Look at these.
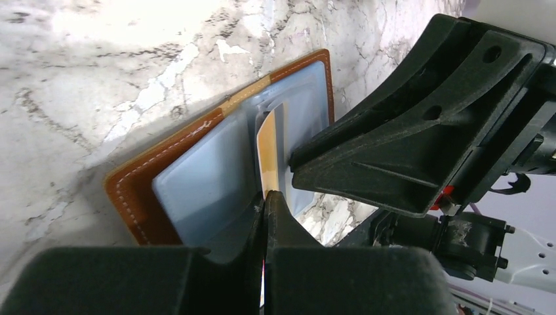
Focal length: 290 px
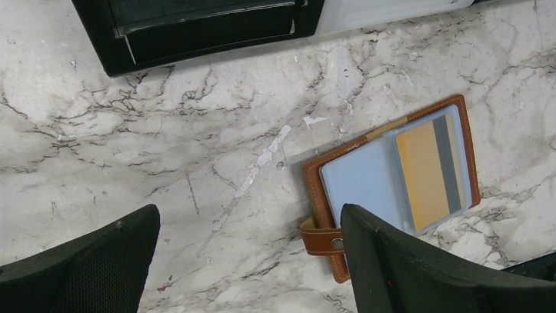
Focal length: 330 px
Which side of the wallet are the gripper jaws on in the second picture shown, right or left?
left

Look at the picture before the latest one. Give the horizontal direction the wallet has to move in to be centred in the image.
right

